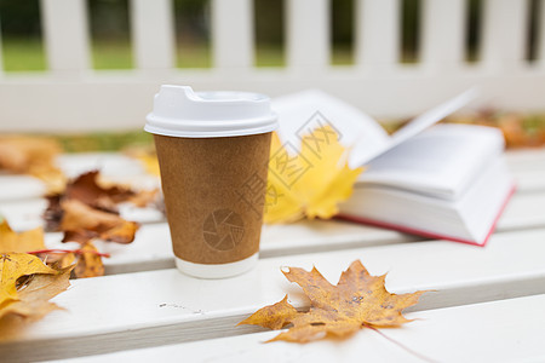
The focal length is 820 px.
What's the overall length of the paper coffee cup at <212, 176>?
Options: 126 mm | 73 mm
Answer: 126 mm
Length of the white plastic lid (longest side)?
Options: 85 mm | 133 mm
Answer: 85 mm
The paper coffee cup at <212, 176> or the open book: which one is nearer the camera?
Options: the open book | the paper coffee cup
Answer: the paper coffee cup
